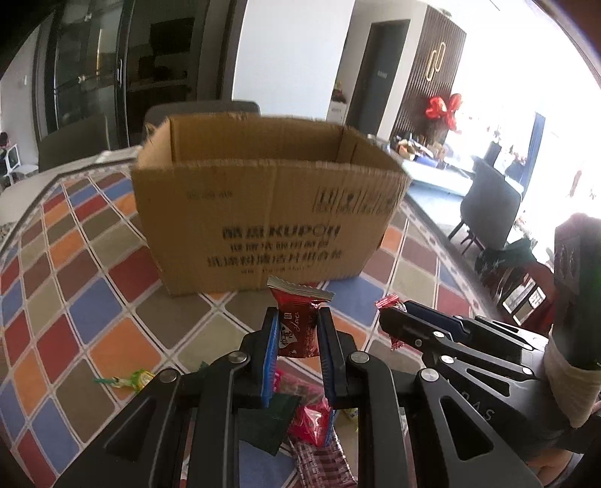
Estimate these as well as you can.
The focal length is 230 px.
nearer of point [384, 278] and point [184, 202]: point [184, 202]
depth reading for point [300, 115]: 124 centimetres
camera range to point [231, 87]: 101 centimetres
